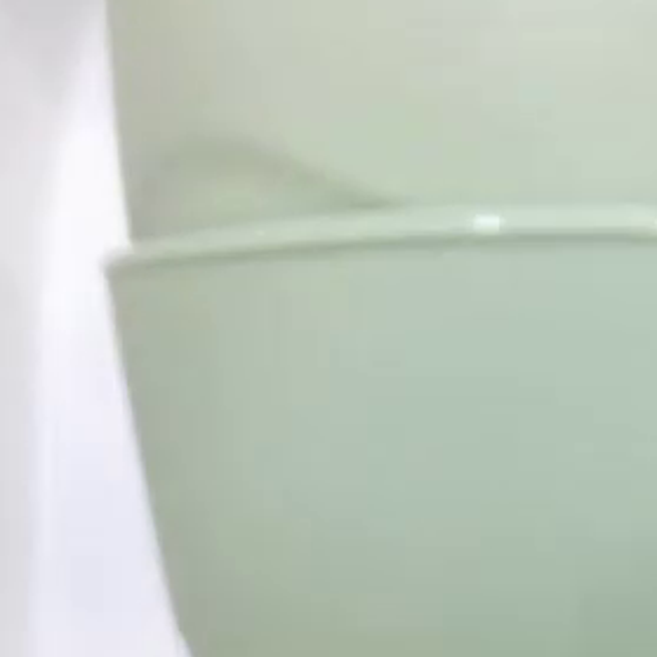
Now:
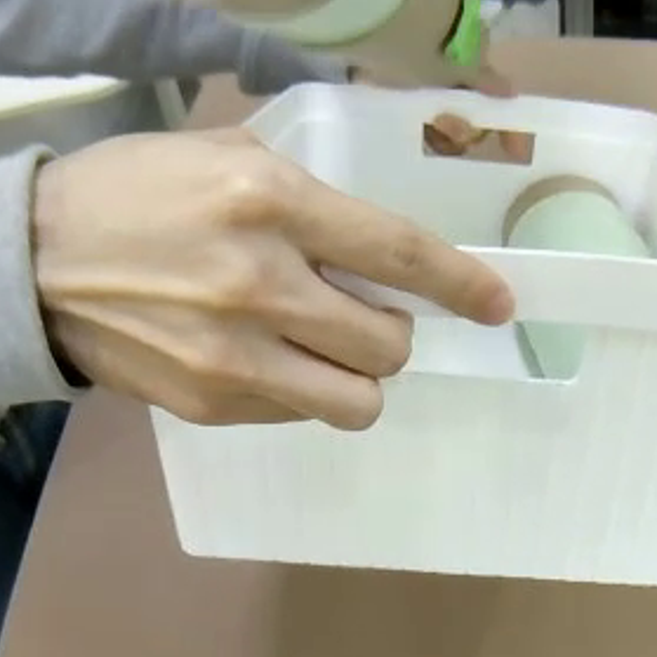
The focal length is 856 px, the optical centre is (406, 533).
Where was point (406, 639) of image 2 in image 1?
out of view
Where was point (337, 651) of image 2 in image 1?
out of view
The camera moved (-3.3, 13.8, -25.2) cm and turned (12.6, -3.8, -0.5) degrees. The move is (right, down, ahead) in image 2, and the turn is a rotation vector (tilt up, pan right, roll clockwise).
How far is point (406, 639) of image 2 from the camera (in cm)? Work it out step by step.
Match in image 1: out of view, so can't triangulate
Depth by eye ≈ 53.6 cm
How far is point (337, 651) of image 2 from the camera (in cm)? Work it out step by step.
Match in image 1: out of view, so can't triangulate
Depth by eye ≈ 53.8 cm
